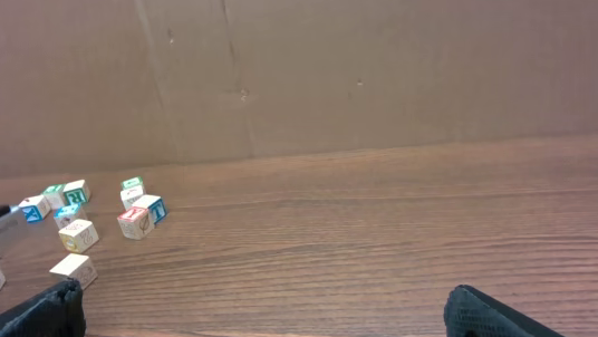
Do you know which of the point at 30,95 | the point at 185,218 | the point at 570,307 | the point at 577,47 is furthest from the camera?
the point at 30,95

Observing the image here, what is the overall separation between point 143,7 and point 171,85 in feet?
0.419

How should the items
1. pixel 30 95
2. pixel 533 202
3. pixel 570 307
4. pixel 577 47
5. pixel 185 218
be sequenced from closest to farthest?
pixel 570 307
pixel 533 202
pixel 185 218
pixel 577 47
pixel 30 95

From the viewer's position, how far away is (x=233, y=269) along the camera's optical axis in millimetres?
383

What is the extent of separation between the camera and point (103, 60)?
60.6 centimetres

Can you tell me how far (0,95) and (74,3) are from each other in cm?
27.6

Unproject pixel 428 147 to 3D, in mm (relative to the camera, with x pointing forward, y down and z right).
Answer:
(595, -33, 207)

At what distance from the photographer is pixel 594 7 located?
50.5 centimetres

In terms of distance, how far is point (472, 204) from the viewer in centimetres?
43.9

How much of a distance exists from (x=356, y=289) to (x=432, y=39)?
15.26 inches

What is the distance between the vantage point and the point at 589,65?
537mm

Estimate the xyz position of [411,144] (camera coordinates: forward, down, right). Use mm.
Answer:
(615, -40, 185)

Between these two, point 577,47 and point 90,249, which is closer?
point 90,249

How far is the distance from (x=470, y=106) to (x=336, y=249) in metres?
0.344

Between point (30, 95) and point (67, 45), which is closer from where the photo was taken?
point (67, 45)

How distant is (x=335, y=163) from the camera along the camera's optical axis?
587 millimetres

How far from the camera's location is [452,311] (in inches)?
3.77

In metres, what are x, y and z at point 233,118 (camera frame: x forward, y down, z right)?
(0.625, -0.086, -0.114)

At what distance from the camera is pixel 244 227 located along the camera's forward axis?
453mm

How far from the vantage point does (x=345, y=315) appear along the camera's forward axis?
1.030 ft

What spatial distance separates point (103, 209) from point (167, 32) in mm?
300

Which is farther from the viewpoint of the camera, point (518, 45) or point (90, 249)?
point (518, 45)

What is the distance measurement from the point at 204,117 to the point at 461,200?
42.4 cm
